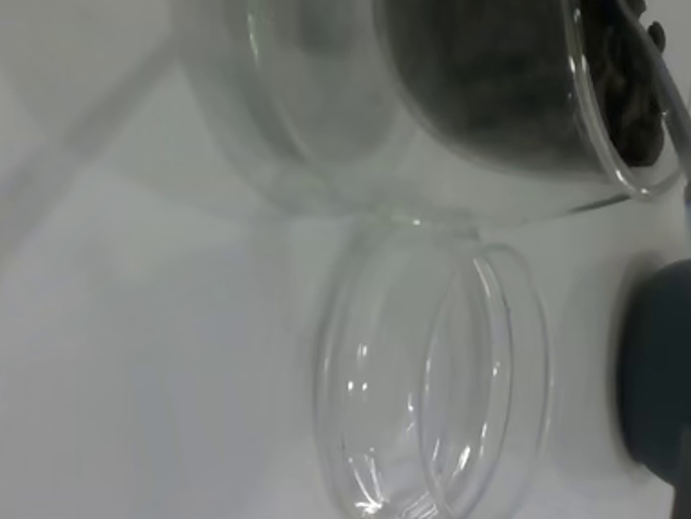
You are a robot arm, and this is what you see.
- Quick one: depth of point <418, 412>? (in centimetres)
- 30.6 centimetres
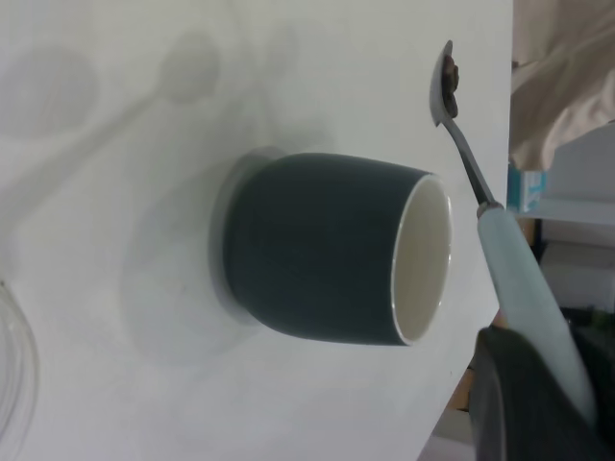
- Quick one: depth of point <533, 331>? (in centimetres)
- 11.6 centimetres
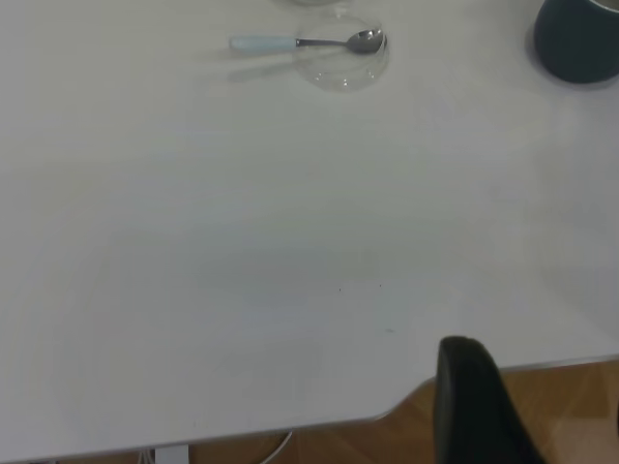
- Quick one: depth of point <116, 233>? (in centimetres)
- 50.8 centimetres
